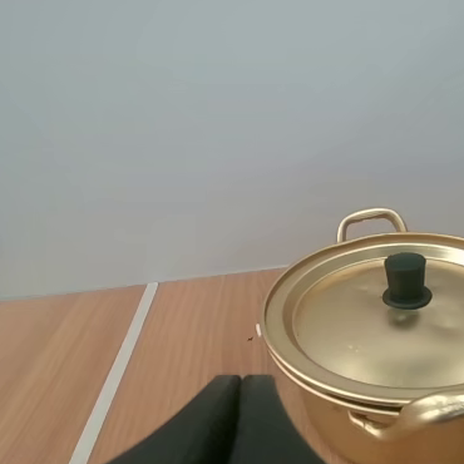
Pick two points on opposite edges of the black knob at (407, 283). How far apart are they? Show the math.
True size: about 3.2 cm
Edge pixels: (407, 252), (407, 309)
Size in pixels = 309 - 252 = 57 px
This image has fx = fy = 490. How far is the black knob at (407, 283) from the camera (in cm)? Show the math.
Distance from the camera = focal length * true size / size in pixels = 490 * 3.2 / 57 = 27.5 cm
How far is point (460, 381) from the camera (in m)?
0.229
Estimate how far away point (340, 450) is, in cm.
27.4
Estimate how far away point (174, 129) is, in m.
0.425
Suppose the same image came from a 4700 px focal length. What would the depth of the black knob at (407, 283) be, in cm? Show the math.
Distance from the camera = focal length * true size / size in pixels = 4700 * 3.2 / 57 = 263.9 cm
